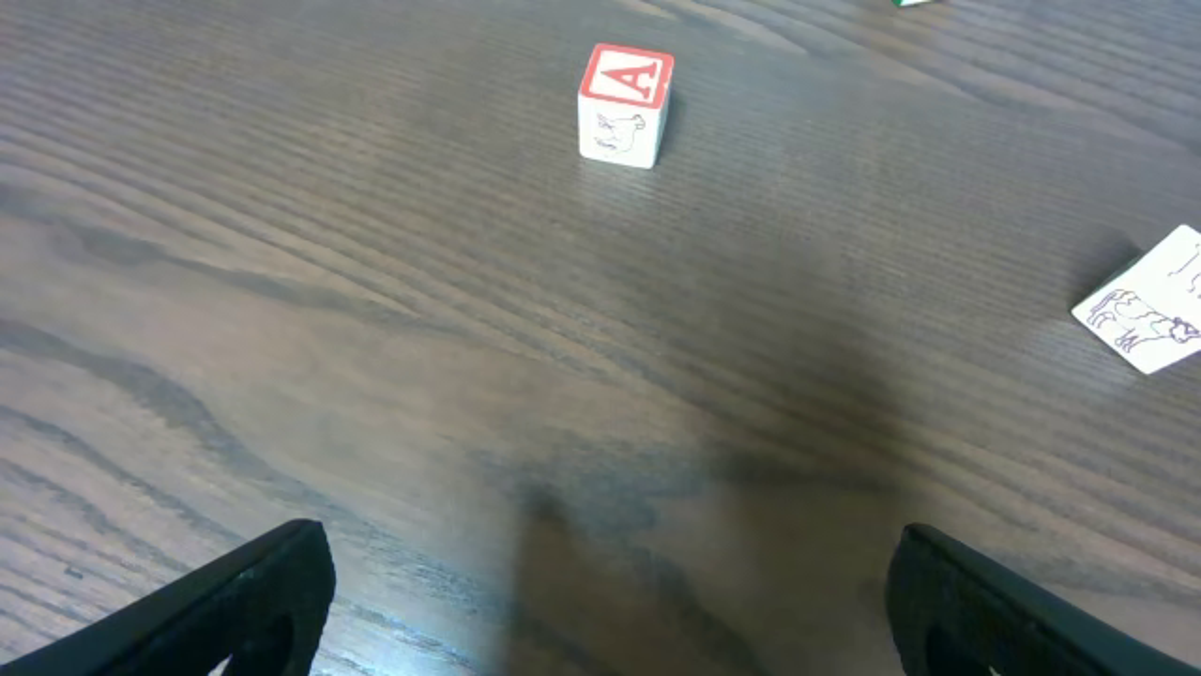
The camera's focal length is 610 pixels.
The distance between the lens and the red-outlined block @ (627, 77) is 22.0 centimeters.
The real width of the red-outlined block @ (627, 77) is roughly 3.0 centimeters.
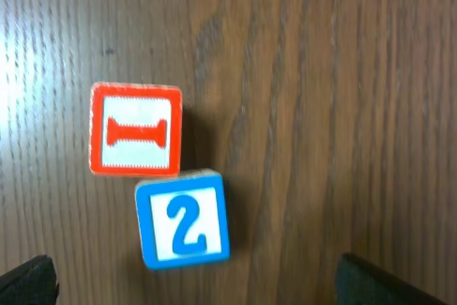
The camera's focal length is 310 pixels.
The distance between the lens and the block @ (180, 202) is 10.2 centimeters.
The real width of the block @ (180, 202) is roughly 2.9 centimeters.
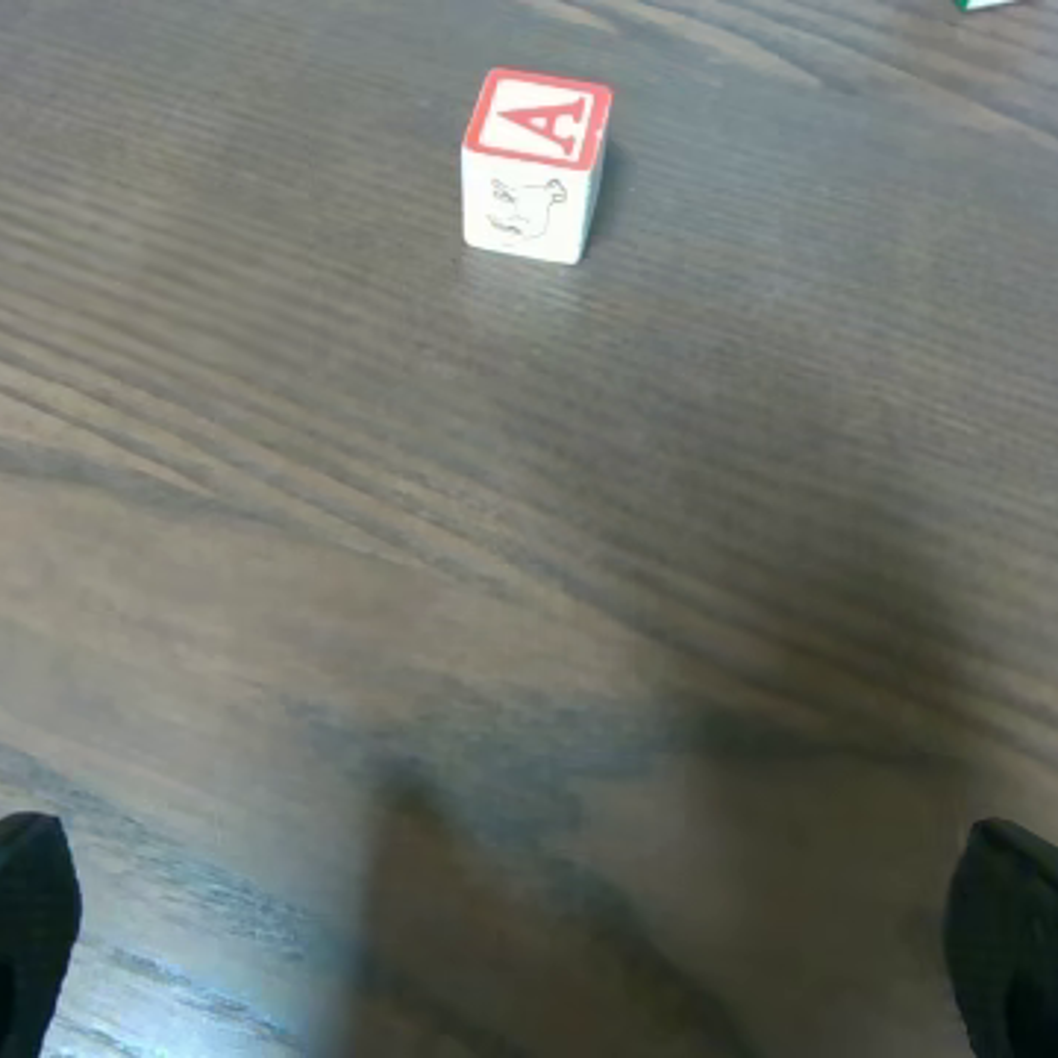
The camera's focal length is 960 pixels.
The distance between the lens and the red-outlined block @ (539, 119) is 22.1 centimeters.
